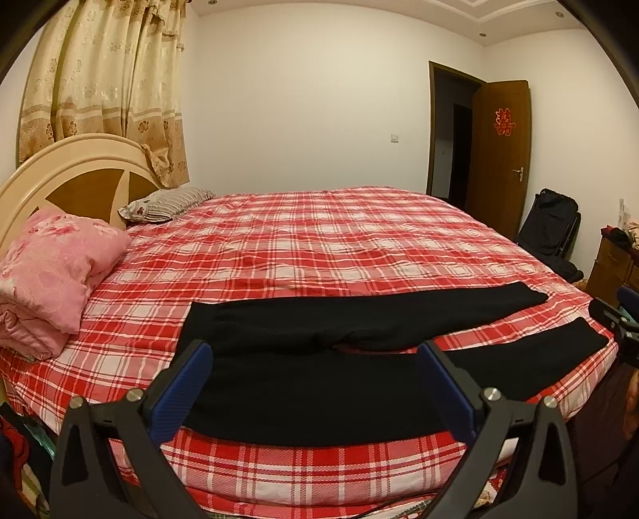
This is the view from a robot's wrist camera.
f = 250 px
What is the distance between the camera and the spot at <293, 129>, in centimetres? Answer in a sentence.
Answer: The camera is separated from the spot at <293, 129> by 206.7 centimetres.
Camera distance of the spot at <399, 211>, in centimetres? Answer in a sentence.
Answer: The spot at <399, 211> has a depth from the camera of 113.2 centimetres.
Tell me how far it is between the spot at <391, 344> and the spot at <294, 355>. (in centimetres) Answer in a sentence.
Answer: The spot at <391, 344> and the spot at <294, 355> sit about 15.8 centimetres from each other.
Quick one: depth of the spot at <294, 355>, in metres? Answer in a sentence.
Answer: In this image, the depth of the spot at <294, 355> is roughly 0.357 metres.
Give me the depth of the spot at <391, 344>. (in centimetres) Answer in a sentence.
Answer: The spot at <391, 344> has a depth from the camera of 37.6 centimetres.
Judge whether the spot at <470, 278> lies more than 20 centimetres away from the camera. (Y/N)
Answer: Y
